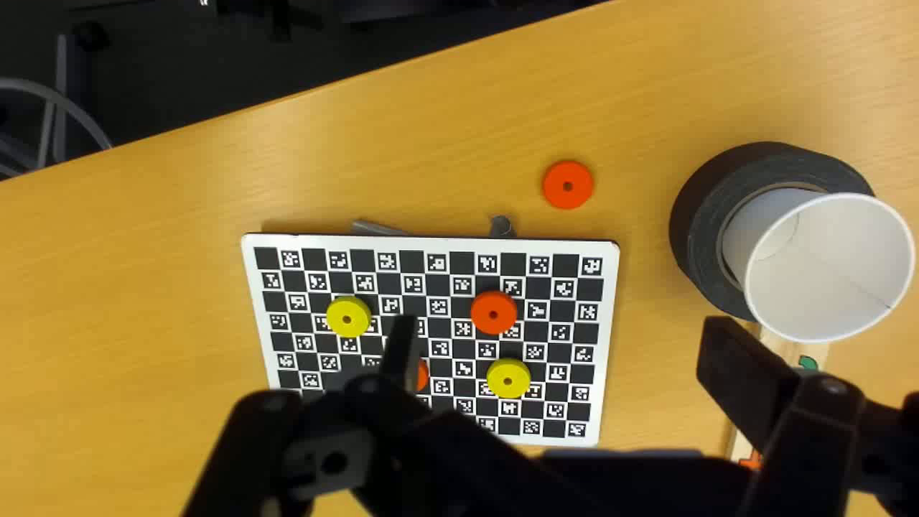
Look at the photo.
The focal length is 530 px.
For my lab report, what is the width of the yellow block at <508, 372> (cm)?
approx. 3.6 centimeters
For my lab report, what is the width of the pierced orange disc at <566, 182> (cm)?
approx. 3.7 centimeters
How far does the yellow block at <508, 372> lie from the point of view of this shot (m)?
approx. 0.440 meters
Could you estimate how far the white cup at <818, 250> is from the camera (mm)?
approx. 360 millimeters
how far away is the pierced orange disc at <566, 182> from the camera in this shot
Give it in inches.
approx. 15.5 inches
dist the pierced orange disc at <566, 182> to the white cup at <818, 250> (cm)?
approx. 17.7 centimeters
